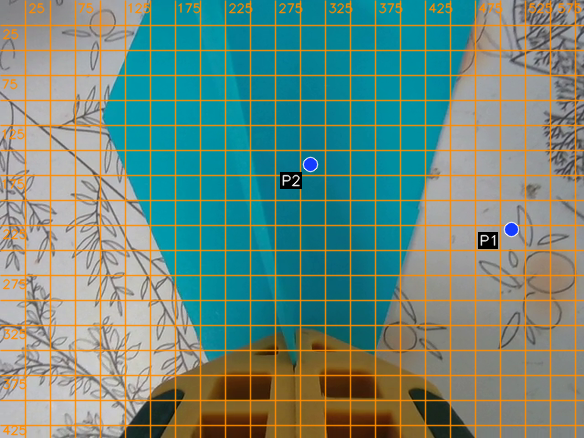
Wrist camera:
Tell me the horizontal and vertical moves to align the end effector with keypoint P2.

Correction is 0.004m right and 0.041m up.

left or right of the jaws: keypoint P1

Hmm, right.

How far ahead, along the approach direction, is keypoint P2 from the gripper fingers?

0.029m ahead.

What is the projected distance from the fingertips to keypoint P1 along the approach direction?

0.015m along the approach axis.

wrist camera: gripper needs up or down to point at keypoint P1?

Go up to aim at keypoint P1.

